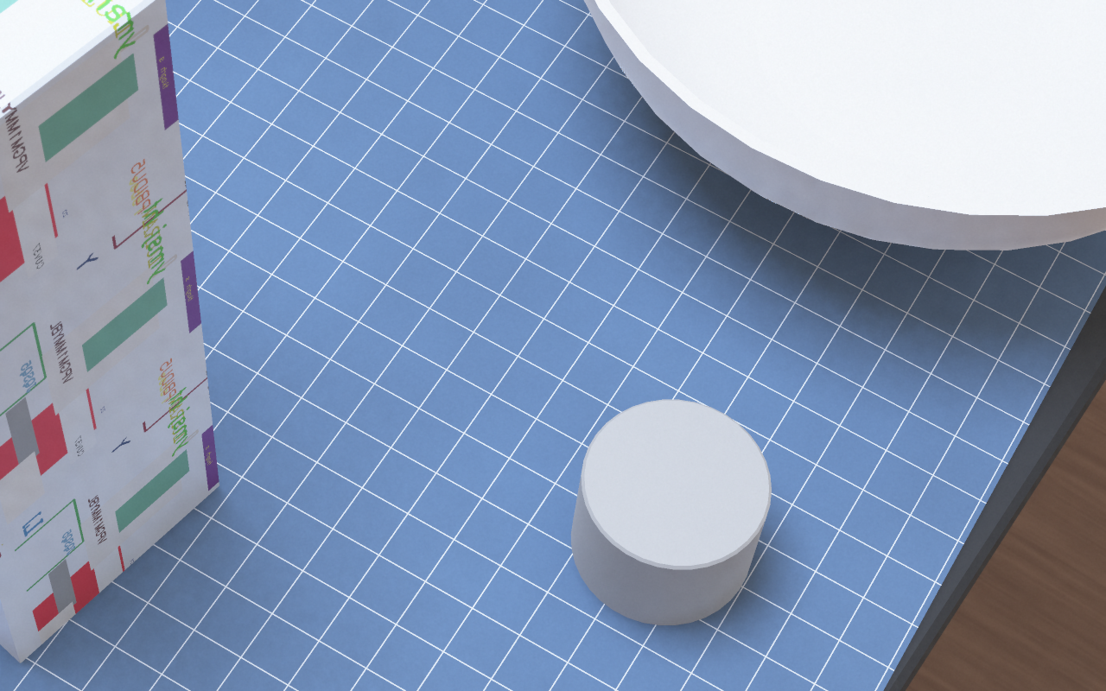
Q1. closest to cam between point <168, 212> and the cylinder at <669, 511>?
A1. Point <168, 212>.

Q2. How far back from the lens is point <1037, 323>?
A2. 57.6 cm.

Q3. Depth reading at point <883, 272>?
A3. 58.0 cm.

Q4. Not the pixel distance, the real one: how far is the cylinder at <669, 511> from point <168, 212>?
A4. 13.5 cm.

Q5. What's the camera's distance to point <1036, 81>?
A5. 60.9 cm.

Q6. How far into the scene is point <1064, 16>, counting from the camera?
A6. 61.8 cm.

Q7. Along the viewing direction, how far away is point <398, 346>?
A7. 56.0 cm.

